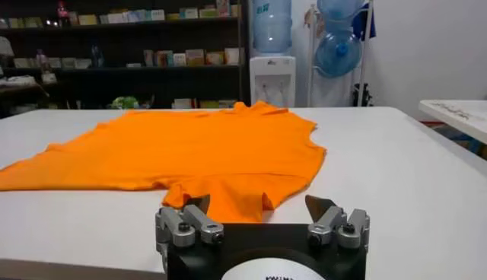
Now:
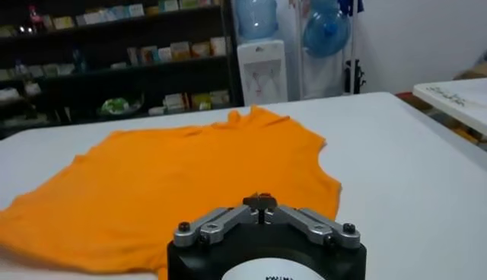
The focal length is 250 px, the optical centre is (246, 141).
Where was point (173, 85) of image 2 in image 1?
[184, 89]
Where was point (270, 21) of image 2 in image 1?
[284, 38]
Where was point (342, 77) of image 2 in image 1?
[350, 99]
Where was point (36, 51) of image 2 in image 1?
[58, 44]
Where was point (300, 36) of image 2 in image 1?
[312, 54]
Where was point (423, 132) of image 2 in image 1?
[426, 141]
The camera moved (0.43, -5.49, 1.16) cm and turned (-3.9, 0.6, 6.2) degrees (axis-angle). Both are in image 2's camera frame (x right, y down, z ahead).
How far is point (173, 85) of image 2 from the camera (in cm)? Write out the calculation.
Match in image 1: (184, 89)
Lens distortion: small
Corrected for the turn = (184, 89) rotated by (3.9, -0.6, -6.2) degrees = (174, 78)
Parallax in y = 78 − 85 = -7 px, too small to triangulate
Depth ≈ 203.7 cm
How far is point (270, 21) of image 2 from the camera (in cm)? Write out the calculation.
Match in image 1: (284, 38)
Lens distortion: small
Corrected for the turn = (284, 38) rotated by (3.9, -0.6, -6.2) degrees = (270, 14)
Parallax in y = 14 − 21 = -7 px, too small to triangulate
Depth ≈ 156.1 cm
